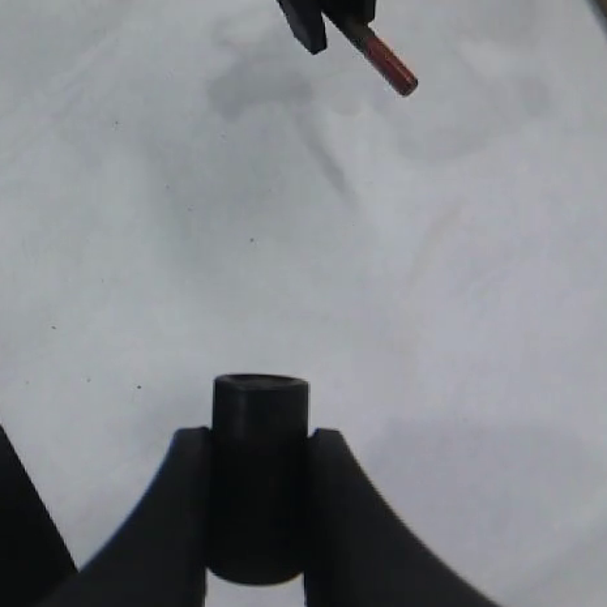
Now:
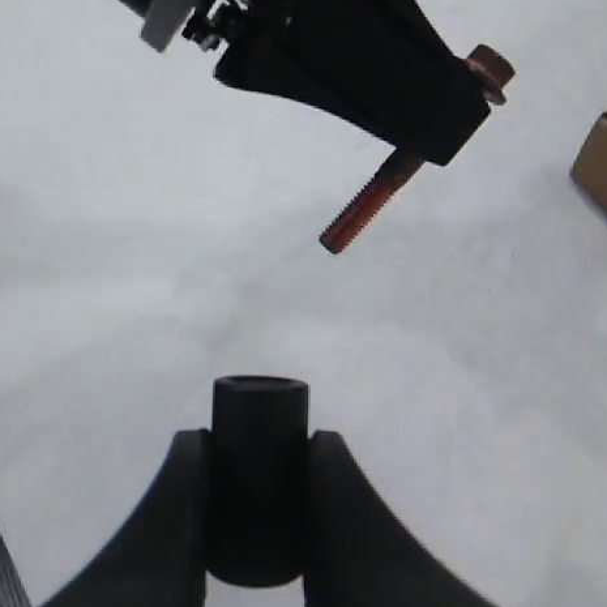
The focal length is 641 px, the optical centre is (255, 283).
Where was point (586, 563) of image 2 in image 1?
[452, 256]
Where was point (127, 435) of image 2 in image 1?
[12, 90]
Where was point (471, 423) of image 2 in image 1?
[377, 125]
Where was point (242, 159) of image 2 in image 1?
out of view
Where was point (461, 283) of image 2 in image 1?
out of view
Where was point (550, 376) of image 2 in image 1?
[458, 90]
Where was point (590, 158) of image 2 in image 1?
out of view
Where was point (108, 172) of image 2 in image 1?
out of view
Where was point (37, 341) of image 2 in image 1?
out of view
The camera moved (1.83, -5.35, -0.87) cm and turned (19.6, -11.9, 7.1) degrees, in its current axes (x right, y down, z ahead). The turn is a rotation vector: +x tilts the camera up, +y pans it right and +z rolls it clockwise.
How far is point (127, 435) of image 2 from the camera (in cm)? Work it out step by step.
Same point in image 1: (12, 90)
Lens distortion: small
Corrected for the turn = (12, 90) rotated by (-19.6, 11.9, -7.1) degrees = (155, 340)
Parallax in y = 340 - 435 = -95 px
Pixels from centre = 340 - 283 = 57 px
Depth = (focal length · move down - pixels from centre · move ahead) / parallax = (641 · (-5.35) - 57 · (-0.87)) / (-95) = (-3429.35 - (-49.59)) / (-95) = -3379.76 / (-95) = 35.6 cm
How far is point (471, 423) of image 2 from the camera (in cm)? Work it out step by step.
Same point in image 1: (377, 125)
Lens distortion: small
Corrected for the turn = (377, 125) rotated by (-19.6, 11.9, -7.1) degrees = (510, 322)
Parallax in y = 322 - 423 = -101 px
Pixels from centre = 322 - 283 = 39 px
Depth = (focal length · move down - pixels from centre · move ahead) / parallax = (641 · (-5.35) - 39 · (-0.87)) / (-101) = (-3429.35 - (-33.93)) / (-101) = -3395.42 / (-101) = 33.6 cm
